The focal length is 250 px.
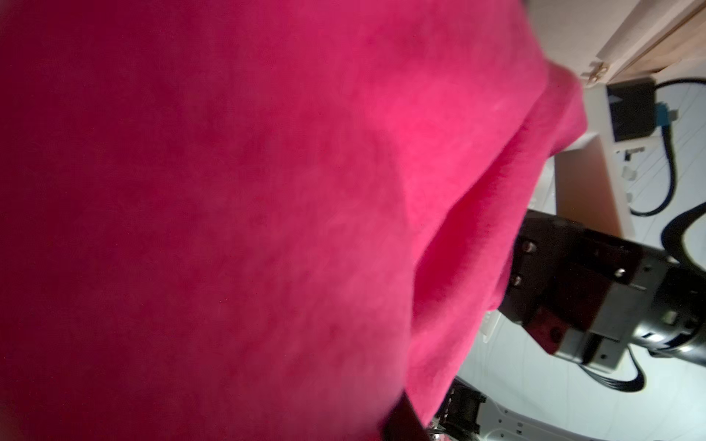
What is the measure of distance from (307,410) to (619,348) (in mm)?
153

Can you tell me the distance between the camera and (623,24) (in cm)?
21.9

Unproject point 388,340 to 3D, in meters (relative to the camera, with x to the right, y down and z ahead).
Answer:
(0.011, 0.034, 0.071)

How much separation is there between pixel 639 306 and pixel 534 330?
0.157 feet

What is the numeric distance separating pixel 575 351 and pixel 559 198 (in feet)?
0.28

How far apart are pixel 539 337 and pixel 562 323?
0.02 m

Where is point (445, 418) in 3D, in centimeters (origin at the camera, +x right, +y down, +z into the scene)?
(18.9, 37.6, 48.7)

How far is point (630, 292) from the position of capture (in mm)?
113

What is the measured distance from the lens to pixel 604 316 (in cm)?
11.7

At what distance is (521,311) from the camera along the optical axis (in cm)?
15.0

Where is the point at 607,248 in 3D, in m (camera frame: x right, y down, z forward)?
(0.128, 0.016, 0.122)

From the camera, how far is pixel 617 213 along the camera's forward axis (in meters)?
0.13

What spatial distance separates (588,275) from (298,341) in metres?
0.15

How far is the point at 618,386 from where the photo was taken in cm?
13.8

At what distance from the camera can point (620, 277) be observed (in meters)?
0.12

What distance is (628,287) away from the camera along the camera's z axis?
112mm

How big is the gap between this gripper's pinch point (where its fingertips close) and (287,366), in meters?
0.04

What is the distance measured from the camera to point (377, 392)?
6.5 cm
